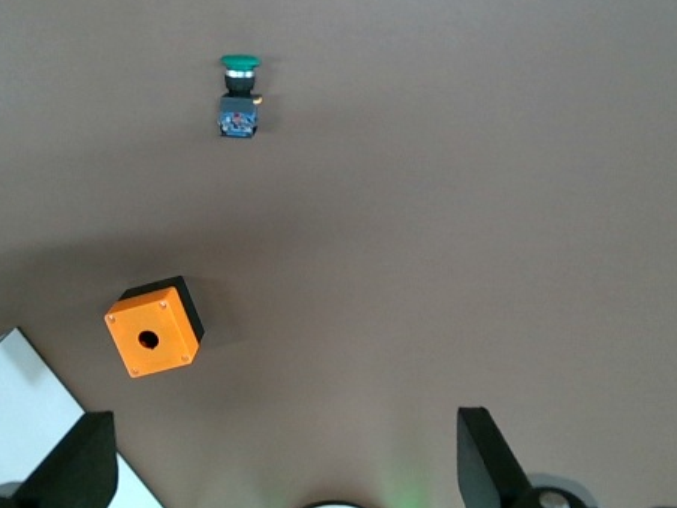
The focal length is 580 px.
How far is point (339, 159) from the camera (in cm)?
61.1
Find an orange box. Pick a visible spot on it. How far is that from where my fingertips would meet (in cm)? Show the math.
Where the fingertips would meet: at (287, 418), depth: about 16.4 cm
Orange box: at (153, 324), depth: about 60.2 cm
Ahead = object depth - fingertip depth = 60.2 - 16.4 = 43.8 cm
Right of the fingertips: about -16.8 cm
Down from the fingertips: about 6.2 cm
Total distance = sqrt(ahead^2 + right^2 + down^2) = sqrt(43.8^2 + (-16.8)^2 + 6.2^2) = 47.3 cm
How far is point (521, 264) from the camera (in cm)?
64.0
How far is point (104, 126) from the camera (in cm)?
60.7
